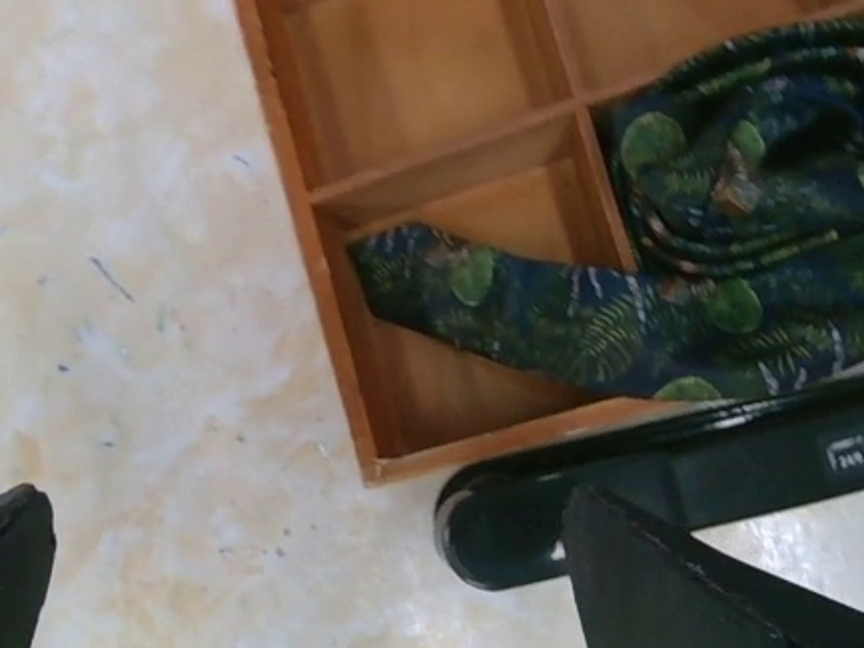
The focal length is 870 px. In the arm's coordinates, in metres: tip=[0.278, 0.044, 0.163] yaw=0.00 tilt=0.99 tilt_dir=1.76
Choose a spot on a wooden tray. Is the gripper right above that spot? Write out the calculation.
Wooden tray: at (455, 18)
Spot straight below the gripper: (436, 484)
Offset right in the picture ≈ 0.008 m
Offset up in the picture ≈ 0.159 m
Picture right, in the arm's axes = (cos(yaw), sin(yaw)) = (cos(0.00), sin(0.00)) = (1.000, 0.000)
Picture up, in the arm's axes = (-sin(yaw), cos(yaw)) = (0.000, 1.000)
Move = offset right * picture right + offset up * picture up = 0.008 * (1.000, 0.000) + 0.159 * (0.000, 1.000) = (0.008, 0.159) m
New position = tip + move = (0.278, 0.044) + (0.008, 0.159) = (0.286, 0.203) m
Length of the move = sqrt(0.008^2 + 0.159^2) = 0.159 m
Lined up (within 0.02 m)? 0.159 >= 0.02, so no
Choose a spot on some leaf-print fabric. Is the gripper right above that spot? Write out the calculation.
Leaf-print fabric: at (813, 158)
Spot straight below the gripper: (436, 484)
Offset right in the picture ≈ 0.100 m
Offset up in the picture ≈ 0.079 m
Picture right, in the arm's axes = (cos(yaw), sin(yaw)) = (cos(0.00), sin(0.00)) = (1.000, 0.000)
Picture up, in the arm's axes = (-sin(yaw), cos(yaw)) = (0.000, 1.000)
Move = offset right * picture right + offset up * picture up = 0.100 * (1.000, 0.000) + 0.079 * (0.000, 1.000) = (0.100, 0.079) m
New position = tip + move = (0.278, 0.044) + (0.100, 0.079) = (0.378, 0.123) m
Length of the move = sqrt(0.100^2 + 0.079^2) = 0.127 m
Lined up (within 0.02 m)? 0.127 >= 0.02, so no
